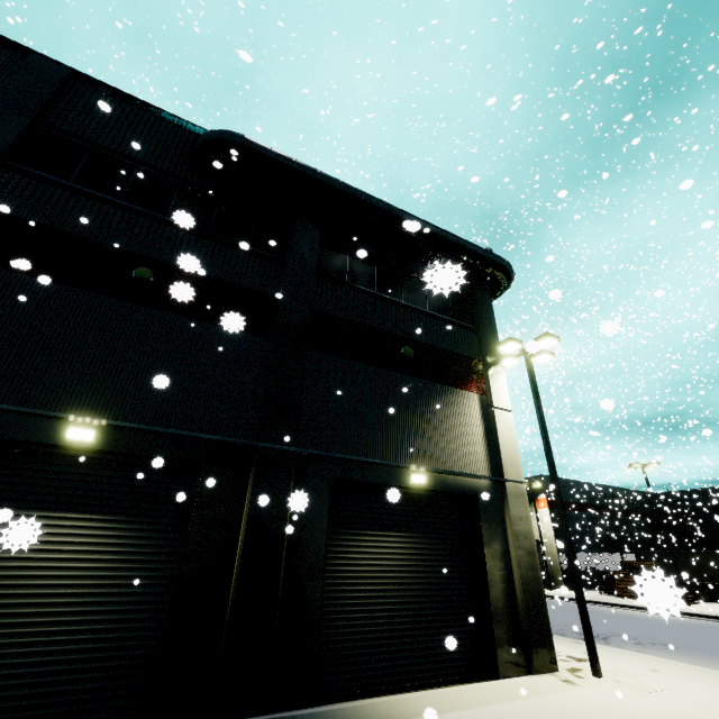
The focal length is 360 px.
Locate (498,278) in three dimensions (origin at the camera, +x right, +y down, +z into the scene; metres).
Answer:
(5.99, -3.52, 15.53)

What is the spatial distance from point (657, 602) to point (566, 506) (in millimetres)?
47302

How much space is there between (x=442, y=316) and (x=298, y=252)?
5953 mm

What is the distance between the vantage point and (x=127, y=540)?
282 inches

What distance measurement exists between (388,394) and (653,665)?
11117 mm

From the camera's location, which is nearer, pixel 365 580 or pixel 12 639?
pixel 12 639

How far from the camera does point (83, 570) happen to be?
6.70m

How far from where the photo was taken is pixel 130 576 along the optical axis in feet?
22.8

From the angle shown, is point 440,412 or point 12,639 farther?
point 440,412

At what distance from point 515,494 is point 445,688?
18.2 feet

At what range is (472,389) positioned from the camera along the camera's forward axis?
42.8ft

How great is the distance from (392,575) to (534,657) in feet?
14.6

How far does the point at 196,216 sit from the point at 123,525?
8.43 meters

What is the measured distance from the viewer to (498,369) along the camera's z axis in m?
13.9

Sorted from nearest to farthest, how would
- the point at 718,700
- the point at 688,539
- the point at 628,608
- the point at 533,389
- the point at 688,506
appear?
1. the point at 718,700
2. the point at 533,389
3. the point at 628,608
4. the point at 688,539
5. the point at 688,506

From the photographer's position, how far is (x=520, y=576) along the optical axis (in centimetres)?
1041

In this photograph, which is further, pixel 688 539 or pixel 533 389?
pixel 688 539

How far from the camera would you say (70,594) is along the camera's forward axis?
21.3 feet

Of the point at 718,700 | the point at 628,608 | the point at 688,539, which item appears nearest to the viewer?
the point at 718,700

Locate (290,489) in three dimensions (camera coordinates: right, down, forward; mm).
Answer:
(-1628, 3057, 8469)

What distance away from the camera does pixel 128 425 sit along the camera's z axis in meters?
7.46

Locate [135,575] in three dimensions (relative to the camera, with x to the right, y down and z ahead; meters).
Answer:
(-4.36, 4.21, 7.00)

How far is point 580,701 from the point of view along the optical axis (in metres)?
7.73
